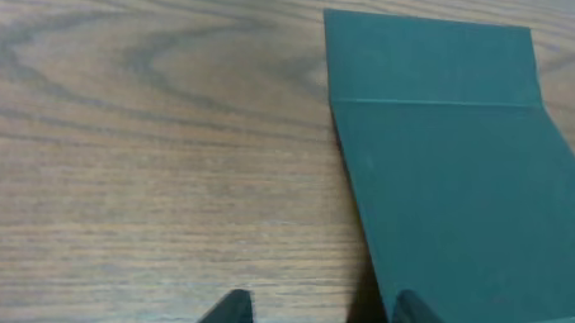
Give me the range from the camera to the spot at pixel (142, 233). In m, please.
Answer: I'd estimate 0.273 m.
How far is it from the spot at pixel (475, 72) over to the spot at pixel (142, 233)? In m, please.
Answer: They're about 0.296 m apart.
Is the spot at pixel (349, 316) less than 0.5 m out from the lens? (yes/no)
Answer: yes
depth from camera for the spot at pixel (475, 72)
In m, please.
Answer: It's about 0.349 m away.
